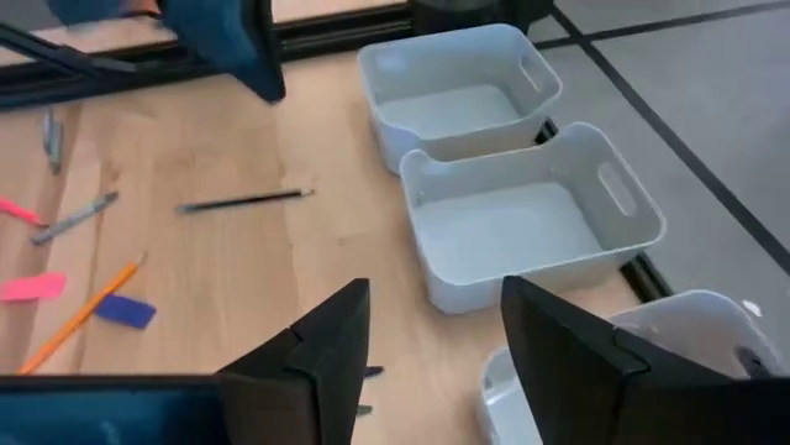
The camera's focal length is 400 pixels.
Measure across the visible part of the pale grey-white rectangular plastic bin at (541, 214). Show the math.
Real size ≈ 20.6 cm
Edges: (415, 236), (644, 189)
Apparent size = √((644 − 415)² + (236 − 189)²) = 234 px
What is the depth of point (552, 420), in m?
0.079
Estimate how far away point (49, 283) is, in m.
0.377
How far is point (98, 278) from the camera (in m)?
0.380
